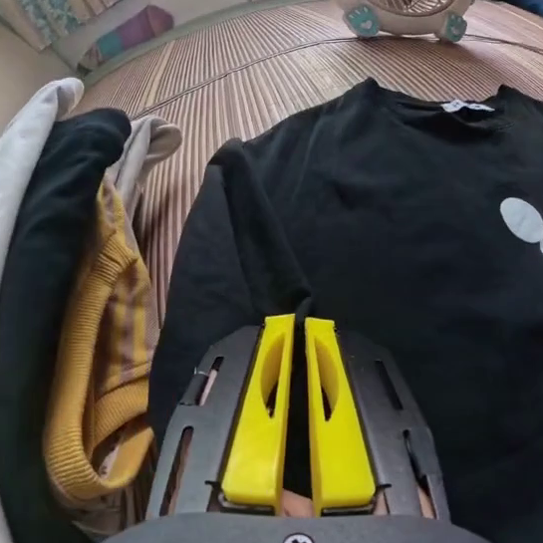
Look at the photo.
> From the camera's viewpoint, is the spot at (427, 194) closer in than the spot at (457, 286)?
No
> Is the spot at (453, 417) nearer than 4.7 in to the camera or not?
No
> Using depth, how far is the spot at (293, 185) from the spot at (453, 417)? In inches, please. Number only.
9.9
> I need the actual distance from the spot at (427, 194) to the spot at (457, 286), not the on-screen one. In inches, please. Number only.
3.9
> How long would a straight line from the spot at (276, 171) to the spot at (375, 155) be? In inches, please. Number only.
4.2
> How far from the camera would you say the spot at (375, 155) is? In inches, please. Number only.
11.2
> Depth estimate for the spot at (512, 182), please. In inches, please. Number only.
9.5
